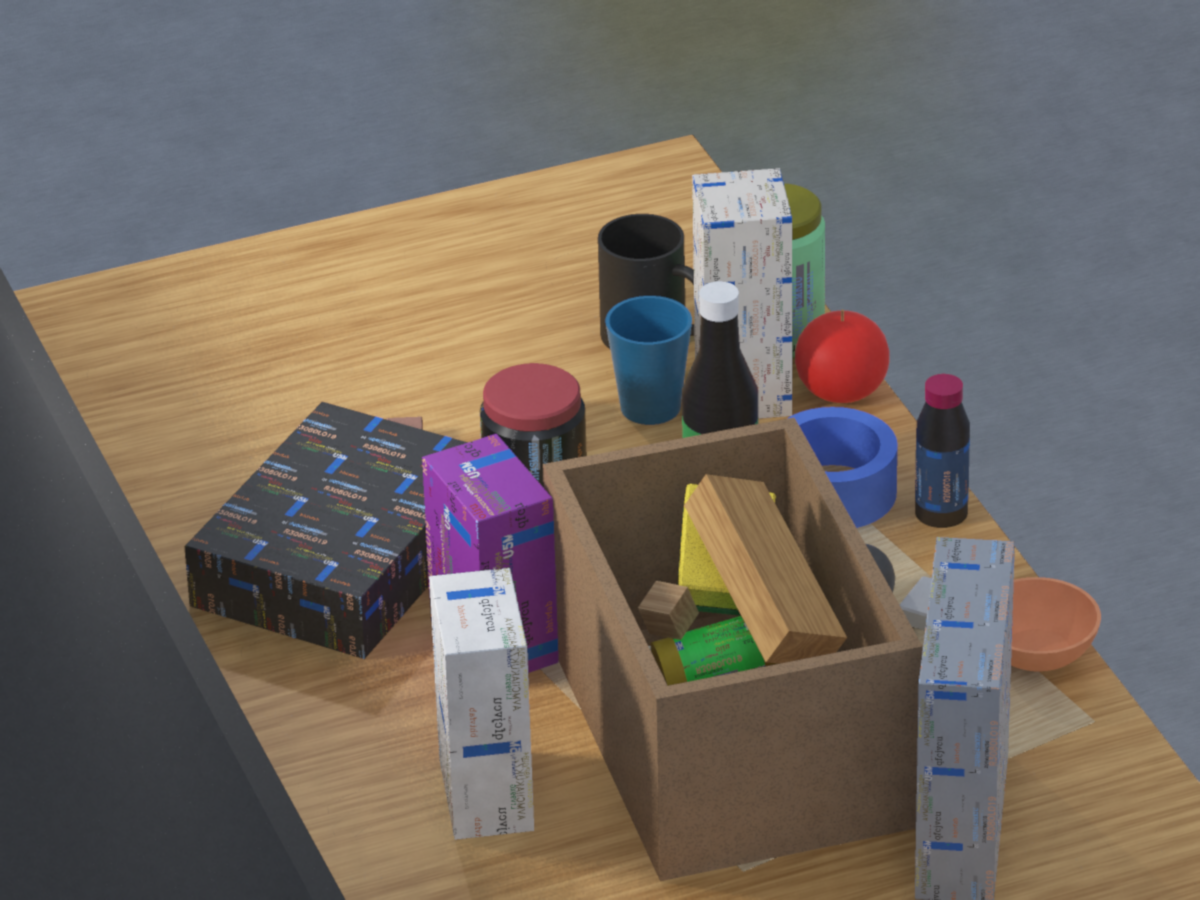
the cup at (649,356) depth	4.12 meters
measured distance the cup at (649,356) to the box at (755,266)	0.12 meters
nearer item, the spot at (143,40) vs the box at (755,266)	the box at (755,266)
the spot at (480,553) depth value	3.82 meters
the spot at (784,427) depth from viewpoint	3.87 meters
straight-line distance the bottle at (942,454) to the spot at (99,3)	2.32 meters
